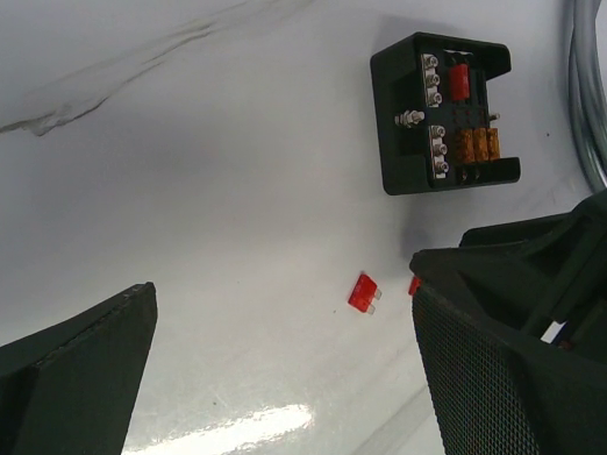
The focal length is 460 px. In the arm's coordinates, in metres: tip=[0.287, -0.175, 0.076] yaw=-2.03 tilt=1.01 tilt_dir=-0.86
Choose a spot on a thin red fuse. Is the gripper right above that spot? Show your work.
Thin red fuse: at (365, 291)
Going straight down, the gripper lands at: (190, 276)
Gap right in the image ~ 0.102 m
Gap up in the image ~ -0.013 m
Image right, in the arm's axes = (cos(yaw), sin(yaw)) = (cos(-2.03), sin(-2.03)) = (-0.443, -0.896)
Image up, in the arm's axes = (-sin(yaw), cos(yaw)) = (0.896, -0.443)
Move = gap right * image right + gap up * image up = 0.102 * (-0.443, -0.896) + (-0.013) * (0.896, -0.443) = (-0.057, -0.086) m
Target = tip + move = (0.287, -0.175) + (-0.057, -0.086) = (0.230, -0.261) m
Length of the move = sqrt((-0.057)**2 + (-0.086)**2) = 0.103 m
Lined up (within 0.02 m)? 0.103 >= 0.02, so no
